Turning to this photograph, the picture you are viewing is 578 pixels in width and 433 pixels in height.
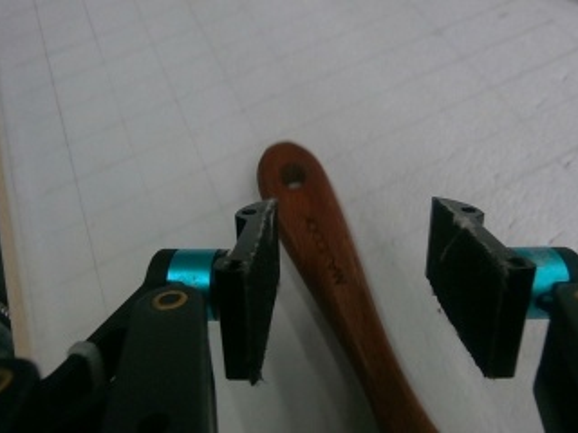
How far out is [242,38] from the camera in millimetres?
184

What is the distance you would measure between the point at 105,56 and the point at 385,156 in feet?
0.458

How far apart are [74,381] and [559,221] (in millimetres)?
144

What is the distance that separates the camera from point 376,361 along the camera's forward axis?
108mm

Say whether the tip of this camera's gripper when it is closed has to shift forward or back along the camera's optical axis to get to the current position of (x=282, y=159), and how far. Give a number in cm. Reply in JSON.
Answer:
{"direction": "forward", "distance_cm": 2.6}

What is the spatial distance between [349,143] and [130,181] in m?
0.086

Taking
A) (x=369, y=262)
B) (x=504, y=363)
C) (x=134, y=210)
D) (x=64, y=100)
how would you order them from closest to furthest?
(x=504, y=363) → (x=369, y=262) → (x=134, y=210) → (x=64, y=100)

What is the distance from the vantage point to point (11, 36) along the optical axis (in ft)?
0.666

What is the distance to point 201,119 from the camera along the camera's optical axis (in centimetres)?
16.6

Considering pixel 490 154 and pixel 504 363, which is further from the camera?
pixel 490 154

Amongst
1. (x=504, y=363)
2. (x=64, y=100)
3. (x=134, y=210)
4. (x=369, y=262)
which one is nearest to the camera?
(x=504, y=363)

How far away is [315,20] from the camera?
18.4 centimetres

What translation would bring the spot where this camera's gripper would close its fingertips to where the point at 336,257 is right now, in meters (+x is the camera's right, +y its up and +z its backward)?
(-0.002, -0.006, -0.007)

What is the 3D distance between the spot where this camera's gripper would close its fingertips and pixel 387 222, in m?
0.031

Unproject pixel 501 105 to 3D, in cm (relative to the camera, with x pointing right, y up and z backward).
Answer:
(8.5, 4.5, -15.1)

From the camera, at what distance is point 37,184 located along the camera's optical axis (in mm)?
161

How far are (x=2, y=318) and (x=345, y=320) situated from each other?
181 mm

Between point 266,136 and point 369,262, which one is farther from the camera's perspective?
point 266,136

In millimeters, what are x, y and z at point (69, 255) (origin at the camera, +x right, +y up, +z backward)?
(-78, -14, -146)

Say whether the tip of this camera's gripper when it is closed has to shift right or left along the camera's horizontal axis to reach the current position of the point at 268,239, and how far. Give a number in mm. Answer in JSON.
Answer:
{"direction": "left", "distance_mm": 21}

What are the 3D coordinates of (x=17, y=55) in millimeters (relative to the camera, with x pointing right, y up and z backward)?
(-130, 78, -196)

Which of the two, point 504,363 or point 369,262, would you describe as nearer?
point 504,363

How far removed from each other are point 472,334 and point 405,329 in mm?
46

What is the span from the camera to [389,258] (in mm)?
130

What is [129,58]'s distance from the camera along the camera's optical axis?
0.612 feet

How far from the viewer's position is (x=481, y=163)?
0.464ft

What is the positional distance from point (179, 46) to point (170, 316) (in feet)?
0.519
